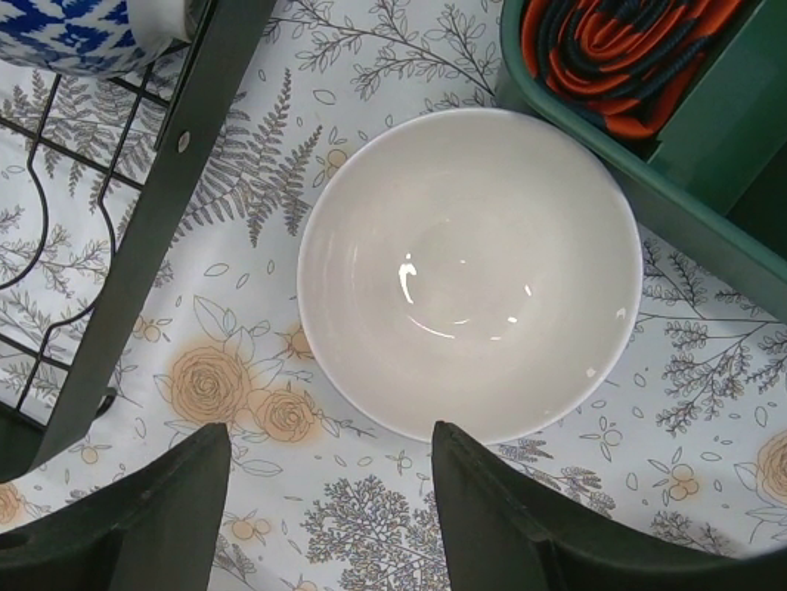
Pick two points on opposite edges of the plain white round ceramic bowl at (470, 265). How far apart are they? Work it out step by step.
Real size ≈ 11.7 cm
Opposite edges: (297, 276), (641, 276)
Size in pixels = 641 - 297 = 344 px
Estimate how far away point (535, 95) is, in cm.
16.7
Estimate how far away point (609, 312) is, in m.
0.20
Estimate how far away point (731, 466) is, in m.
0.27
